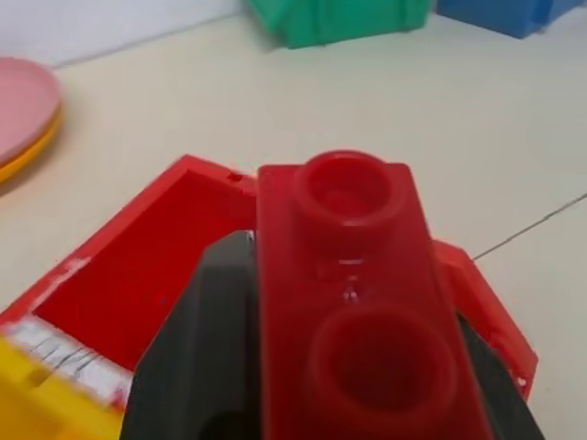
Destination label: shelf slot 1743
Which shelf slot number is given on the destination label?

Slot 1743

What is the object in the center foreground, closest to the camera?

A red toy block with round studs

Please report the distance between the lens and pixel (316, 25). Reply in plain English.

About 55.7 cm from the camera.

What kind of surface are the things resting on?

A pale, cream-colored tabletop

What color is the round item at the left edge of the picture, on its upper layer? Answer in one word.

Pink

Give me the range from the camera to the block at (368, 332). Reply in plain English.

I'd say 6.1 cm.

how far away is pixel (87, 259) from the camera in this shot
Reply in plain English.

22.3 cm, roughly.

